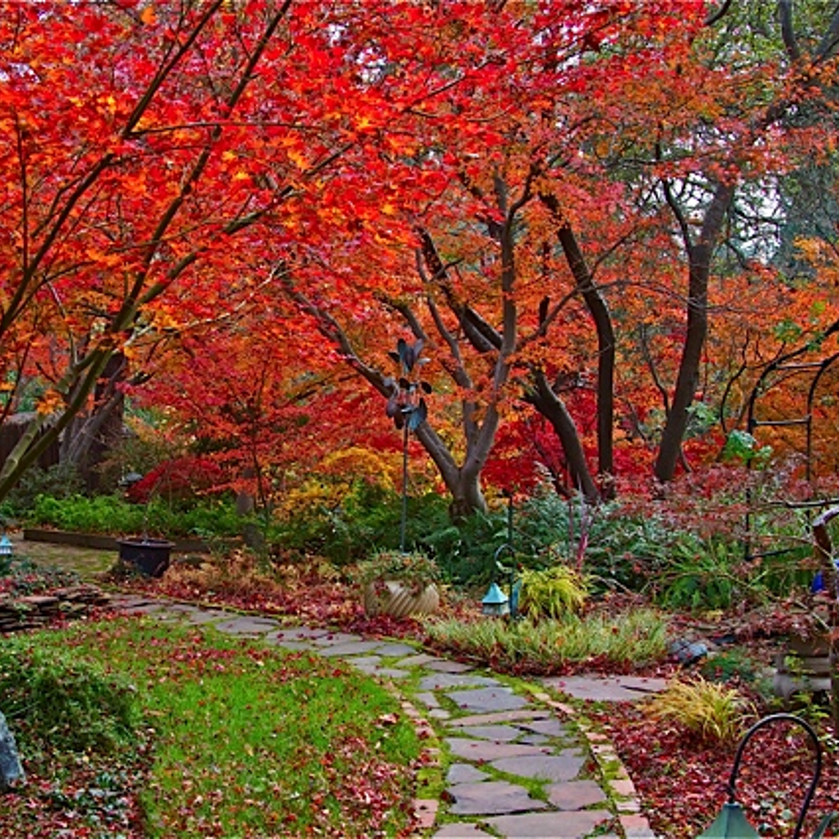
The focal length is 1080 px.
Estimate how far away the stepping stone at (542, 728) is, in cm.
513.9
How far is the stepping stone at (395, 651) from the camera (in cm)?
709.4
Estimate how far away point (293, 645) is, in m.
7.320
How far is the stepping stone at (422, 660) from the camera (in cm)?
671.5
